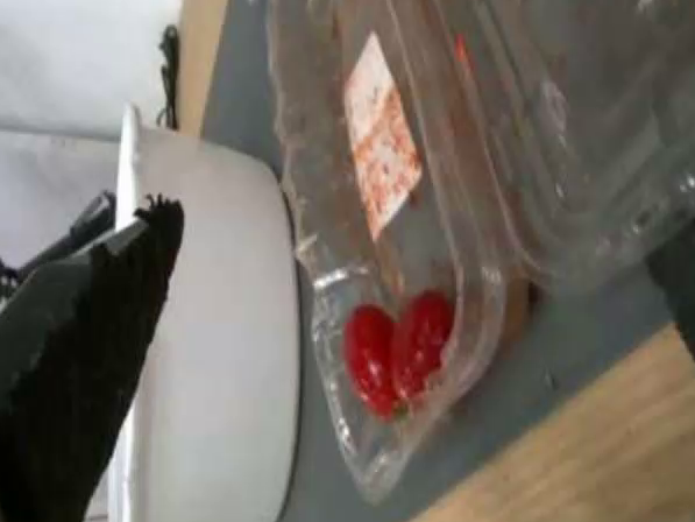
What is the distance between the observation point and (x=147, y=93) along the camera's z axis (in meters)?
0.967

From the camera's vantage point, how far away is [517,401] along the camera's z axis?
6.54 inches

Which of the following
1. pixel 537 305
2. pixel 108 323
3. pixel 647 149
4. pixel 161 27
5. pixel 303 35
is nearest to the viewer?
pixel 108 323

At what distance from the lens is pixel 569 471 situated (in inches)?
5.90

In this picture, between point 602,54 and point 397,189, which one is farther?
point 397,189

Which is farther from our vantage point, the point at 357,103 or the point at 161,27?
the point at 161,27

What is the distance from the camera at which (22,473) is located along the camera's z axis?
0.076 meters

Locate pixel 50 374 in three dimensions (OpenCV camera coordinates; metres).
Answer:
(-0.042, 0.012, 0.082)

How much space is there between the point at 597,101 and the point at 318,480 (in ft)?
0.687

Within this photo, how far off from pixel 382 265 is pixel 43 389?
0.488ft

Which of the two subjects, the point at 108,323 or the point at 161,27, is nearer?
the point at 108,323

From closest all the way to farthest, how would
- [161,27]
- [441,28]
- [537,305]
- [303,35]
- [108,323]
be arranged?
1. [108,323]
2. [537,305]
3. [441,28]
4. [303,35]
5. [161,27]

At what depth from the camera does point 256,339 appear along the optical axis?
1.015 ft

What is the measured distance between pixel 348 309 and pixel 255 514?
0.517 ft

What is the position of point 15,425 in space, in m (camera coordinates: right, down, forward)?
(-0.042, 0.016, 0.075)

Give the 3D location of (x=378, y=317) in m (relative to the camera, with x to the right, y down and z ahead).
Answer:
(0.011, 0.015, 0.202)

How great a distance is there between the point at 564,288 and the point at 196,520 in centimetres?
22.9

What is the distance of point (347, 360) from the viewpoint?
20.8 cm

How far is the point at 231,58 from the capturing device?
520 mm

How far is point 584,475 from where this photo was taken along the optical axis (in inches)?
5.71

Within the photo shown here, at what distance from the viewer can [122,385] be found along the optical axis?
103mm

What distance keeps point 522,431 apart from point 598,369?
32 millimetres

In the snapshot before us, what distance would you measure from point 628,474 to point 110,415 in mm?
114
